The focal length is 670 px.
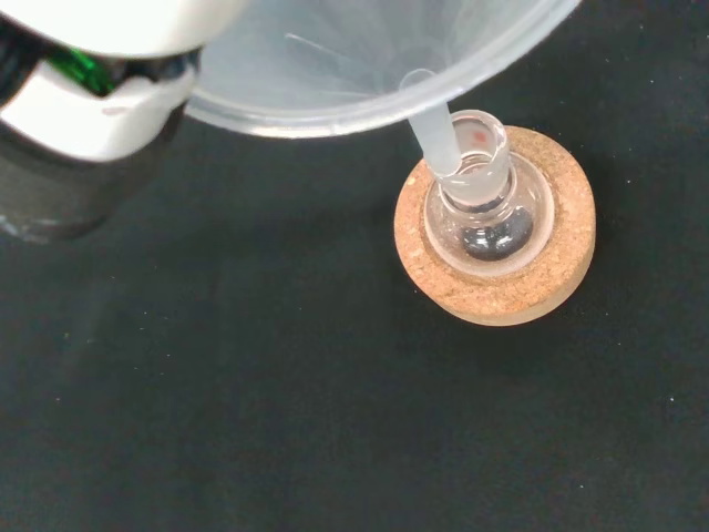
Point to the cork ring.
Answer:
(501, 303)

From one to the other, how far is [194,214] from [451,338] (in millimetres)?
149

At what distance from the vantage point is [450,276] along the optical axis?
0.876 feet

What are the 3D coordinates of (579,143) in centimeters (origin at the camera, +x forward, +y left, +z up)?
(29.5, -9.6, 5.4)

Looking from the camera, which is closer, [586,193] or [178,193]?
[586,193]

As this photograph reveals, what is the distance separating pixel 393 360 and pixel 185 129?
0.561 feet

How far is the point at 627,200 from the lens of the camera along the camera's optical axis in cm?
28.3

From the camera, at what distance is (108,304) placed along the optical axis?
0.352 metres

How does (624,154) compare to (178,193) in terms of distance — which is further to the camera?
(178,193)

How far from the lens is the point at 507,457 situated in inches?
10.76

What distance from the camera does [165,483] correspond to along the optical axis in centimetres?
31.8

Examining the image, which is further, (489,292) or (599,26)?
(599,26)

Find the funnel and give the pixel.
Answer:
(366, 61)

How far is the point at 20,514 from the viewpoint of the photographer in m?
0.338

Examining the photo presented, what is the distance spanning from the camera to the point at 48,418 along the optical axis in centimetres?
34.7

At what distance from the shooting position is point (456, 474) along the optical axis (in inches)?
10.93

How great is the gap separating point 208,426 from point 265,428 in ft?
0.095

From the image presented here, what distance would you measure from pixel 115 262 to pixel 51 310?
0.044 metres

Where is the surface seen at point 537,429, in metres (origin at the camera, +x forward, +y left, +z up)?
(0.272, -0.072, -0.065)
